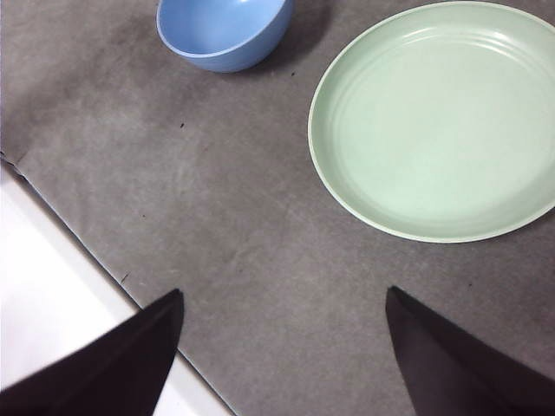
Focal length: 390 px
To turn away from the green plate near (432, 116), should the wrist camera pan left or right?
Left.
Which side of centre, left or right, is the only one the part of the green plate near (432, 116) is present in?
Right.
